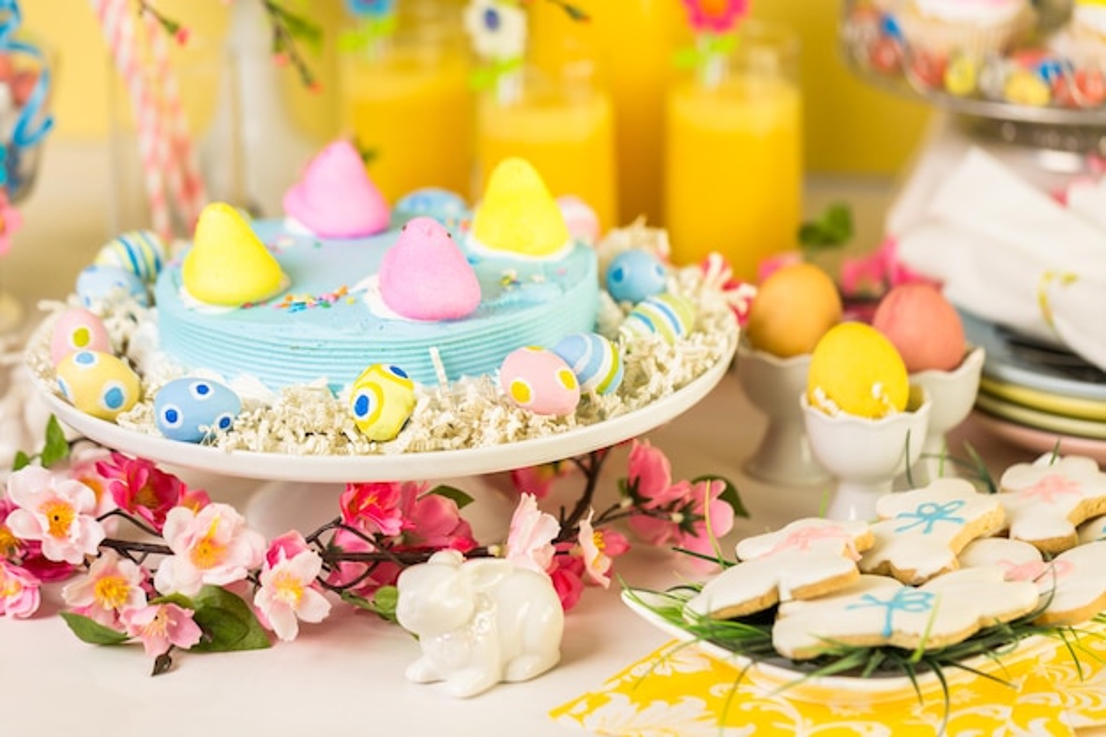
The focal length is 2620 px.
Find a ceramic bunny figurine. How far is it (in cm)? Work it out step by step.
Pixel: (479, 621)
Edge pixels: (396, 605), (560, 637)
Apparent span = √((560 - 396)² + (637 - 605)²) = 167 px
Real span ≈ 6.9 cm
Distance from the camera = focal length × real span / apparent span = 2620 × 6.9 / 167 = 108.3 cm
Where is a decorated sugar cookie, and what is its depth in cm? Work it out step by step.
Pixel: (903, 614)
Edge pixels: (772, 631), (1037, 596)
Apparent span = √((1037 - 772)² + (631 - 596)²) = 267 px
Real span ≈ 10.6 cm
Distance from the camera = focal length × real span / apparent span = 2620 × 10.6 / 267 = 104.0 cm
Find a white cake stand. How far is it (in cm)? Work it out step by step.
Pixel: (333, 472)
Edge pixels: (68, 425), (709, 393)
Apparent span = √((709 - 68)² + (425 - 393)²) = 642 px
Real span ≈ 26.9 cm
Distance from the camera = focal length × real span / apparent span = 2620 × 26.9 / 642 = 109.8 cm
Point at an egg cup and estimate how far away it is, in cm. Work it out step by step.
Pixel: (781, 417)
Edge pixels: (762, 350), (794, 485)
Apparent span = √((794 - 762)² + (485 - 350)²) = 139 px
Real span ≈ 6.8 cm
Distance from the camera = focal length × real span / apparent span = 2620 × 6.8 / 139 = 128.2 cm
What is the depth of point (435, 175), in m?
1.563
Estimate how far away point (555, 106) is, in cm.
144.6
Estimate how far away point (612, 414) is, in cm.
112.3
